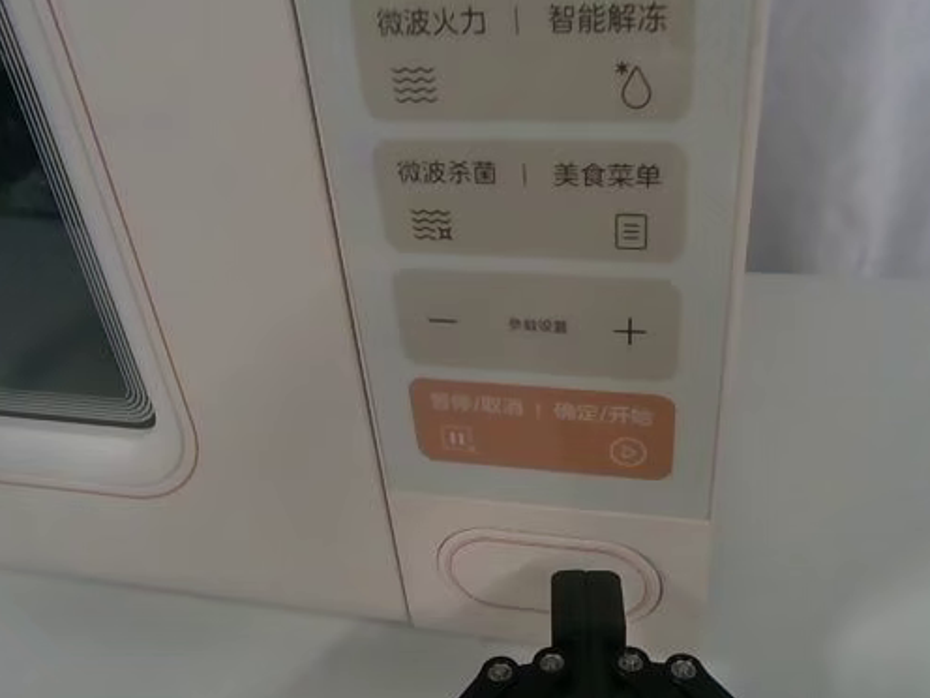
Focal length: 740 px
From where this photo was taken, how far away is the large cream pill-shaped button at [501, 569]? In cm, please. 18.9 centimeters
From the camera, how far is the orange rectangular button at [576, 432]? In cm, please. 16.2 centimeters
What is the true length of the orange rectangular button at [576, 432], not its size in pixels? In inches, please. 2.3 inches
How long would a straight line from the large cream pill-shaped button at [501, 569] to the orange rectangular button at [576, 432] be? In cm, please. 5.1 centimeters
